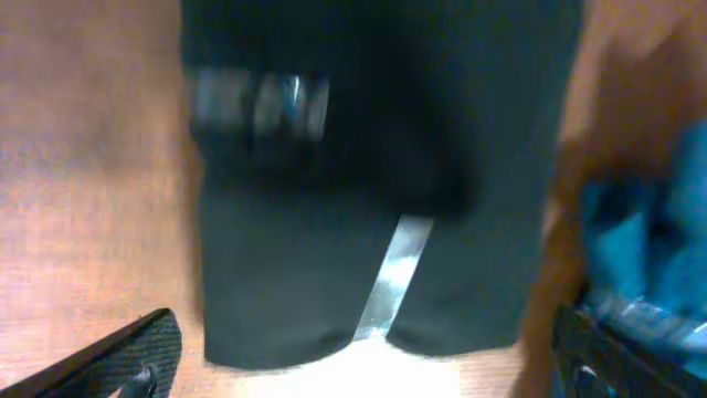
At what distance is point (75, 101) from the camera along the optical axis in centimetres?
11.9

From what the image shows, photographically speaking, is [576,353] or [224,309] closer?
[576,353]

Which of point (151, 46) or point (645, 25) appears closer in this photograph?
point (151, 46)

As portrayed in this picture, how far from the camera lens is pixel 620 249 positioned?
0.155 metres

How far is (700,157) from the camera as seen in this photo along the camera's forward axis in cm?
15.0

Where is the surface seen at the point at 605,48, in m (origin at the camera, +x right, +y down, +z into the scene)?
(0.128, -0.075, 0.177)

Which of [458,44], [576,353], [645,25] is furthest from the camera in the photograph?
[645,25]

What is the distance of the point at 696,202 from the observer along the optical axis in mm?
149

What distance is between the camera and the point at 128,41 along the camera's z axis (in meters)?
0.120

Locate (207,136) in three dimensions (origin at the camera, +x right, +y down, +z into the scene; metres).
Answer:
(-0.050, -0.021, 0.125)

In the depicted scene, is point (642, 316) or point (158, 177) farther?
point (642, 316)

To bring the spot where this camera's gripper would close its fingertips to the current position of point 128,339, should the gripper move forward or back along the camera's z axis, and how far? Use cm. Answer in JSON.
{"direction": "back", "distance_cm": 2.1}

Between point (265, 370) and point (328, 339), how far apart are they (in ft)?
0.127

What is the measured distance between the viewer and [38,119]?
0.384 ft

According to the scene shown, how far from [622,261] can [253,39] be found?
178mm

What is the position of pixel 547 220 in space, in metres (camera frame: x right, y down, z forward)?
(0.103, 0.012, 0.187)

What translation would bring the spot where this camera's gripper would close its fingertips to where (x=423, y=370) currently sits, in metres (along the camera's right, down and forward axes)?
(0.038, 0.054, 0.088)

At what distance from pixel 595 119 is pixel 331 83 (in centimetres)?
14.3

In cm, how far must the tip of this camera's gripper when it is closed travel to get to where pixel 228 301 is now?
5.5

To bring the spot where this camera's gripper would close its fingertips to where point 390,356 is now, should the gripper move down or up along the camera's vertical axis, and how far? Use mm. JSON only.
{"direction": "down", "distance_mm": 43}

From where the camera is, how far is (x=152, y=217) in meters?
0.133

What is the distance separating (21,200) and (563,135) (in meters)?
0.229

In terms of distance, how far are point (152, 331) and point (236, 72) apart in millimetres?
88

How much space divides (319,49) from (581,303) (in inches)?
7.51

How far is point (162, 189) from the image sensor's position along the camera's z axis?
0.433 feet

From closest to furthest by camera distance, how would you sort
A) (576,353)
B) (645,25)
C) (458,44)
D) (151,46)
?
(576,353), (151,46), (458,44), (645,25)

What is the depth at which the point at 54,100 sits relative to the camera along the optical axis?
11.7cm
